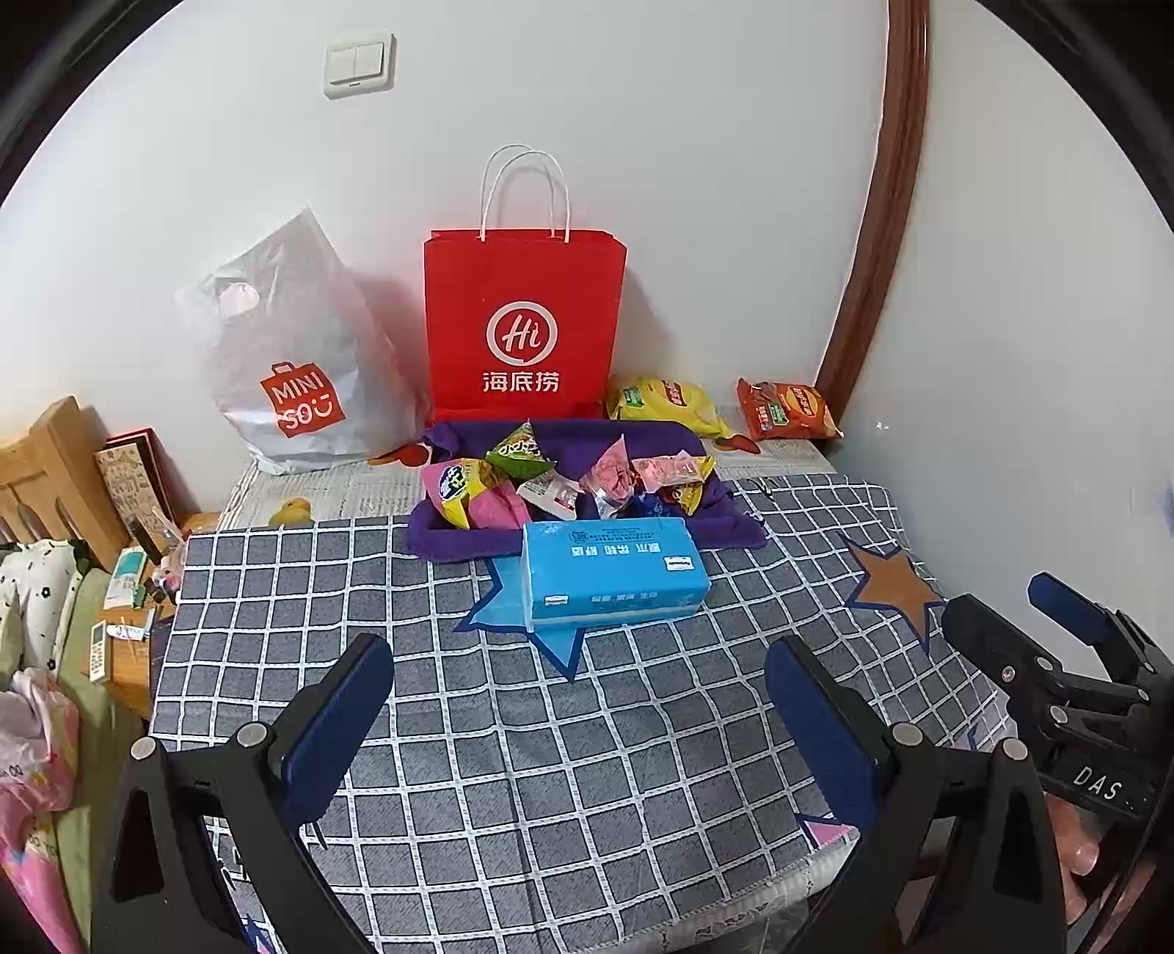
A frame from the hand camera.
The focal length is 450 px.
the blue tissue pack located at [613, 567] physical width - 9.2 cm
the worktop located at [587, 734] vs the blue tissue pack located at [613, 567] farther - the blue tissue pack
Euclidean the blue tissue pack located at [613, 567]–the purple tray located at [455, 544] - 15.2 cm
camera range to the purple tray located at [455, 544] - 41.6 cm
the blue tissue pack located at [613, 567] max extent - 15.7 cm
